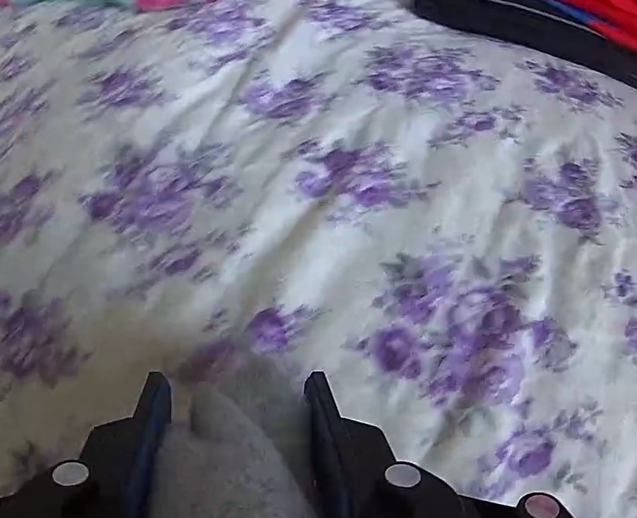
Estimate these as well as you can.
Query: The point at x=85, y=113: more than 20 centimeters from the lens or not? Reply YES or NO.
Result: YES.
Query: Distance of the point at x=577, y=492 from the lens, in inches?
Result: 5.0 inches.
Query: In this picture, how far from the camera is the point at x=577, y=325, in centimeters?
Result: 16.2 centimeters.
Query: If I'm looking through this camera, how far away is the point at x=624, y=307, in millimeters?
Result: 164 millimeters.
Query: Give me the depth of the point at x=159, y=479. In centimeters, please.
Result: 8.9 centimeters.
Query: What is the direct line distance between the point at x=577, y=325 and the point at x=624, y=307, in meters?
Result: 0.026 meters.
